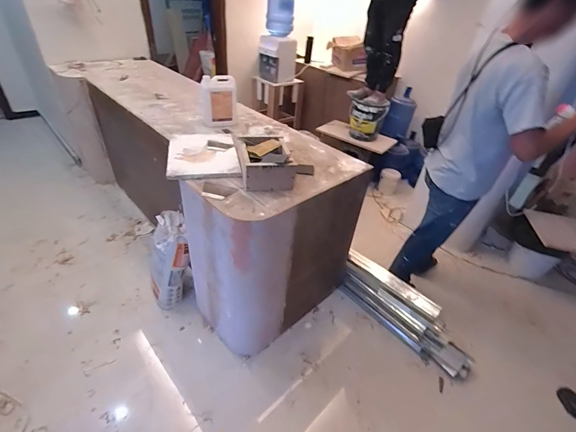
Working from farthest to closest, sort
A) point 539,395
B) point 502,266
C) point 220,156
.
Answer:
point 502,266 > point 539,395 > point 220,156

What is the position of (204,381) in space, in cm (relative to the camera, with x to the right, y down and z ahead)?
(-39.4, 78.4, 143.3)

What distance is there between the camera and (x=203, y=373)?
1458mm

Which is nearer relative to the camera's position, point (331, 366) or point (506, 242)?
point (331, 366)

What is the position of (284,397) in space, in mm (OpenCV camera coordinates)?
(-15, 849, 1414)

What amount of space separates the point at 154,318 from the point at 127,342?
0.16m

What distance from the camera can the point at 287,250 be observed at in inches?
49.20

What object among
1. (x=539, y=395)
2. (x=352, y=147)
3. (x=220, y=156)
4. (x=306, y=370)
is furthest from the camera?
(x=352, y=147)

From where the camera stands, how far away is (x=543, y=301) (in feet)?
6.45

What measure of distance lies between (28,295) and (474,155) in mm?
2386

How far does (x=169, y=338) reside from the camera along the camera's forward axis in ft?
5.11

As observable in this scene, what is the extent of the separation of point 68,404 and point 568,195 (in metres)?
3.14

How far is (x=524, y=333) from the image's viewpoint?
6.077 ft

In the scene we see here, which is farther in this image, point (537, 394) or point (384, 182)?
point (384, 182)

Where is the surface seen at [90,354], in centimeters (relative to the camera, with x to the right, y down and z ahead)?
(-97.5, 68.3, 149.4)

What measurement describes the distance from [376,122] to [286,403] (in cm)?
211.7

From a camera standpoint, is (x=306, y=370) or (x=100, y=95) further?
(x=100, y=95)

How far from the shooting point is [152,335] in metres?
1.56

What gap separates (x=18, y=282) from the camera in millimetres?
1708

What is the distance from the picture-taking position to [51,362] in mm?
1469

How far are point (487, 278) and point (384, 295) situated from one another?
0.91 meters

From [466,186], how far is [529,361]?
3.977 ft

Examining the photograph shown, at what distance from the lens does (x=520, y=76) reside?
105.7cm
